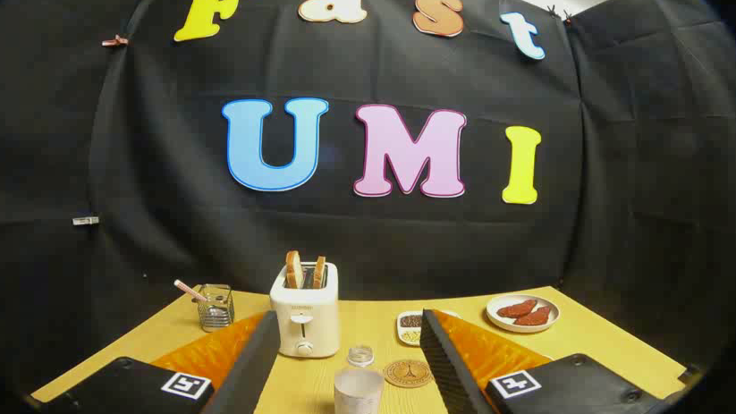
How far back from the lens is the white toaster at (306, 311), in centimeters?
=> About 45.6 centimeters from the camera.
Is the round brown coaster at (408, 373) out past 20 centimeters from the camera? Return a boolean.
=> True
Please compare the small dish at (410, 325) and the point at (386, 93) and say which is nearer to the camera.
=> The small dish at (410, 325).
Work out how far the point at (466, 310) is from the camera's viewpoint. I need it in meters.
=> 0.720 meters or so.
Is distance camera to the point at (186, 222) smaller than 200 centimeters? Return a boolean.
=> True
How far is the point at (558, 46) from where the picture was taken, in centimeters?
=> Looks like 95.8 centimeters.
